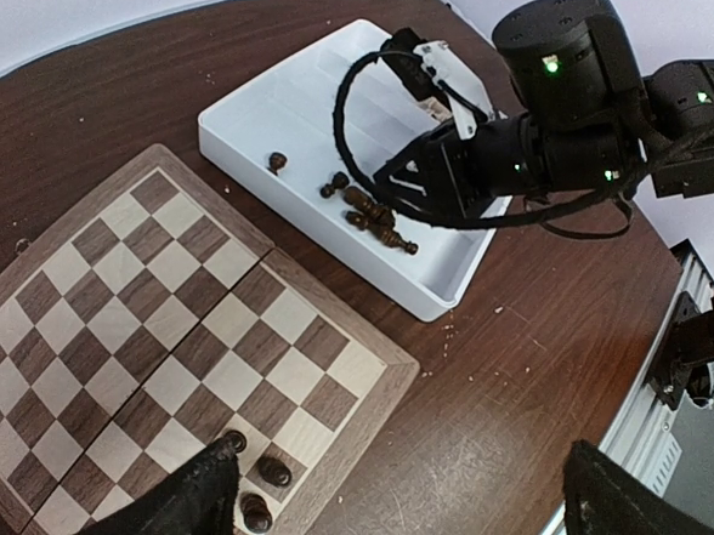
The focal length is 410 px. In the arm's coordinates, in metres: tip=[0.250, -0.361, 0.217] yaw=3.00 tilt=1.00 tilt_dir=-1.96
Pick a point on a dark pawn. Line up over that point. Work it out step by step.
Dark pawn: at (272, 468)
Spot straight below the gripper: (303, 466)
Offset right in the image ≈ -0.021 m
Offset up in the image ≈ -0.004 m
Image right, in the arm's axes = (cos(yaw), sin(yaw)) = (cos(3.00), sin(3.00)) = (-0.990, 0.141)
Image up, in the arm's axes = (-sin(yaw), cos(yaw)) = (-0.141, -0.990)
Move = offset right × image right + offset up × image up = -0.021 × (-0.990, 0.141) + (-0.004) × (-0.141, -0.990) = (0.021, 0.001) m
New position = tip + move = (0.250, -0.361) + (0.021, 0.001) = (0.271, -0.360) m
Length of the move = √(0.021² + 0.001²) = 0.021 m
Lined up already (within 0.02 m)? 0.021 ≥ 0.02, so no
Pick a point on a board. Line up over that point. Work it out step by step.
Board: at (159, 331)
Spot straight below the gripper: (303, 466)
Offset right in the image ≈ -0.108 m
Offset up in the image ≈ 0.075 m
Image right, in the arm's axes = (cos(yaw), sin(yaw)) = (cos(3.00), sin(3.00)) = (-0.990, 0.141)
Image up, in the arm's axes = (-sin(yaw), cos(yaw)) = (-0.141, -0.990)
Move = offset right × image right + offset up × image up = -0.108 × (-0.990, 0.141) + 0.075 × (-0.141, -0.990) = (0.096, -0.089) m
New position = tip + move = (0.250, -0.361) + (0.096, -0.089) = (0.346, -0.450) m
Length of the move = √(0.096² + (-0.089)²) = 0.131 m
Lined up already (within 0.02 m)? 0.131 ≥ 0.02, so no
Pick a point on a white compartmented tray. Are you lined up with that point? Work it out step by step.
White compartmented tray: at (281, 111)
Spot straight below the gripper: (303, 466)
Offset right in the image ≈ -0.063 m
Offset up in the image ≈ 0.320 m
Image right, in the arm's axes = (cos(yaw), sin(yaw)) = (cos(3.00), sin(3.00)) = (-0.990, 0.141)
Image up, in the arm's axes = (-sin(yaw), cos(yaw)) = (-0.141, -0.990)
Move = offset right × image right + offset up × image up = -0.063 × (-0.990, 0.141) + 0.320 × (-0.141, -0.990) = (0.017, -0.326) m
New position = tip + move = (0.250, -0.361) + (0.017, -0.326) = (0.267, -0.687) m
Length of the move = √(0.017² + (-0.326)²) = 0.326 m
Lined up (within 0.02 m)? 0.326 ≥ 0.02, so no
